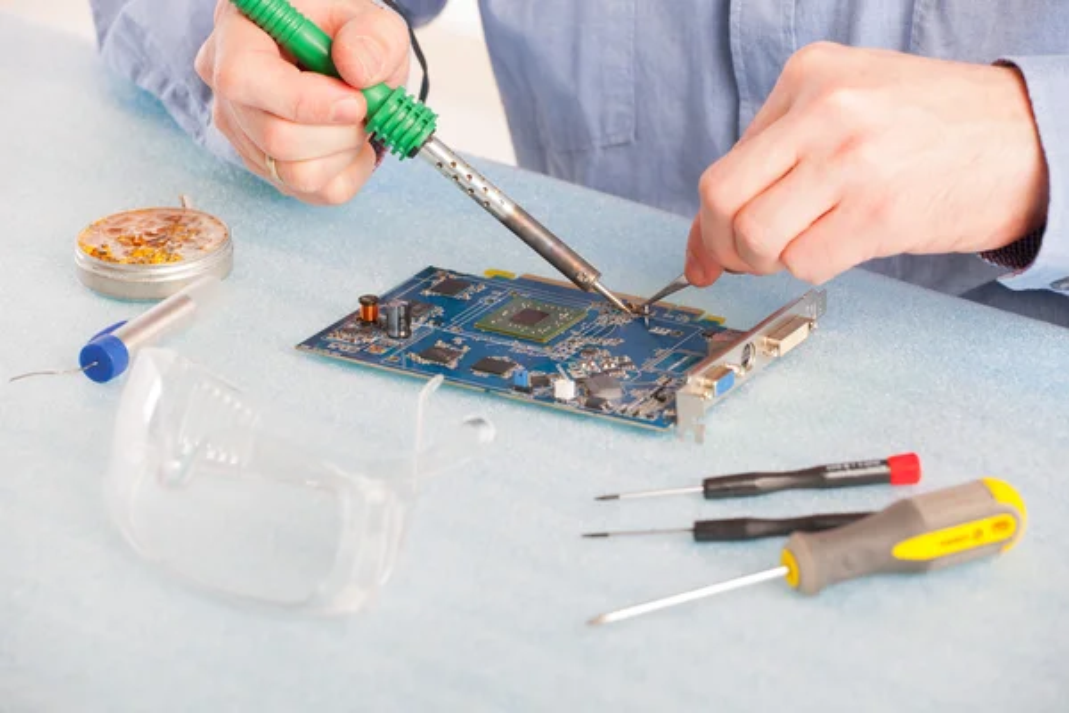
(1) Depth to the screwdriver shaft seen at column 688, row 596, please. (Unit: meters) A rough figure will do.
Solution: It's about 0.72 meters away.
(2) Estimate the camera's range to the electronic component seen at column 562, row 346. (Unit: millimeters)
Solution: Its depth is about 869 millimeters.
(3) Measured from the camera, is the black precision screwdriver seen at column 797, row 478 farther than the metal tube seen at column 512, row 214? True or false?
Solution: false
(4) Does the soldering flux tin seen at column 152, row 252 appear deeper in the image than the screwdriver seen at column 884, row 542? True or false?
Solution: true
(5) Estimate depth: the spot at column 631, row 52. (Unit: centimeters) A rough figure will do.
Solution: It's about 116 centimeters away.
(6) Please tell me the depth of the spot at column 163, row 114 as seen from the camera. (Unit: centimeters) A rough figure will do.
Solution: It's roughly 116 centimeters from the lens.
